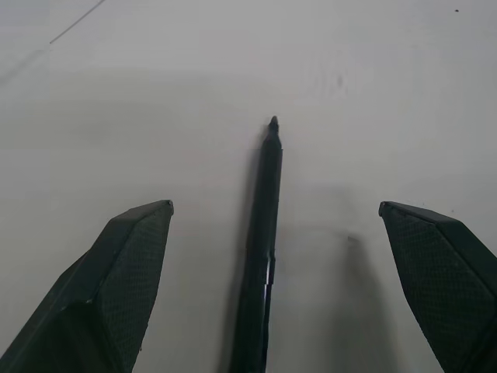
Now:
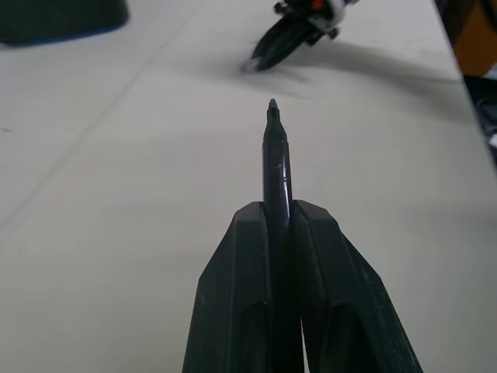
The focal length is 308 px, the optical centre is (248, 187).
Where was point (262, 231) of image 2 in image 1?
on the gripper
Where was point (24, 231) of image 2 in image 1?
[50, 62]
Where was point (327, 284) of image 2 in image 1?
on the gripper
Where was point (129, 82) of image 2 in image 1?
out of view
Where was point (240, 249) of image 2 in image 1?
on the gripper
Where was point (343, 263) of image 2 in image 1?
on the gripper
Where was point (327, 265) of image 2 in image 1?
on the gripper
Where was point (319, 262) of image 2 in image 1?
on the gripper
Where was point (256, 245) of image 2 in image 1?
on the gripper
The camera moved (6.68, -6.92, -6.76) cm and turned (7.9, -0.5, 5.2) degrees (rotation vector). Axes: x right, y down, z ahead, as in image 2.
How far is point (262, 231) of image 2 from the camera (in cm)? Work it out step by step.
Match in image 1: it moves with the camera, so can't triangulate
Estimated depth ≈ 7.3 cm
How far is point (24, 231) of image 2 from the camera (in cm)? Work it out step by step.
Match in image 1: (50, 62)
Lens distortion: small
With the camera's turn undone = (50, 62) rotated by (-7.9, 0.5, -5.2) degrees = (54, 127)
Parallax in y = 127 - 231 = -104 px
Pixels from centre = 127 - 187 = -60 px
Depth = (focal length × move down - pixels from centre × move ahead) / parallax = (308 × (-6.92) - (-60) × (-6.76)) / (-104) = (-2131.36 - 405.6) / (-104) = -2536.96 / (-104) = 24.4 cm
